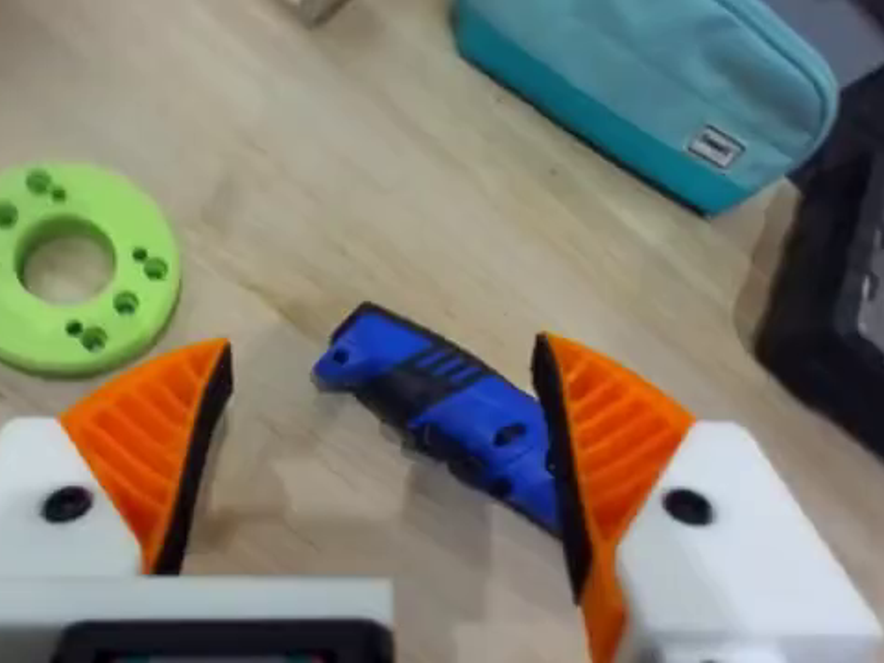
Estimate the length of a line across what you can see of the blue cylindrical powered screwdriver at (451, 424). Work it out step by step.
Actual size ≈ 4.8 cm
Endpoints: (430, 457), (489, 367)
Size in pixels = √((489 − 430)² + (457 − 367)²) = 108 px
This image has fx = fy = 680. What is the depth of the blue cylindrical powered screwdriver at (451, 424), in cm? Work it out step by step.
Distance = focal length × actual size ÷ size in pixels = 680 × 4.8 ÷ 108 = 30.2 cm
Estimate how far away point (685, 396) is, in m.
0.391
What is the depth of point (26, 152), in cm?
29.7
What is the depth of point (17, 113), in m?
0.300
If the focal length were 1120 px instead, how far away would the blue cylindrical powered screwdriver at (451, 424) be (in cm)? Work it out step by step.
Distance = focal length × actual size ÷ size in pixels = 1120 × 4.8 ÷ 108 = 49.8 cm
